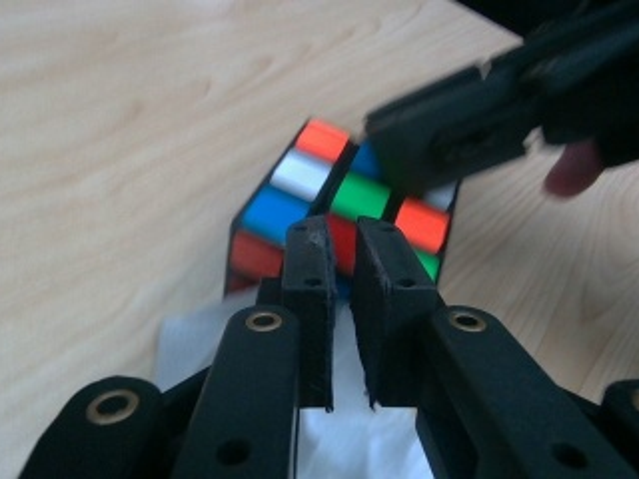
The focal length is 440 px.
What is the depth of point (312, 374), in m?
0.075
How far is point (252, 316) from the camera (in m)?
0.069
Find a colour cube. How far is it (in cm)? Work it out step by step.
Pixel: (324, 180)
Edge pixels: (245, 207), (454, 203)
Apparent size = √((454 − 245)² + (207 − 203)²) = 209 px
True size ≈ 6.3 cm
Distance = focal length × true size / apparent size = 440 × 6.3 / 209 = 13.3 cm
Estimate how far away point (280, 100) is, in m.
0.246
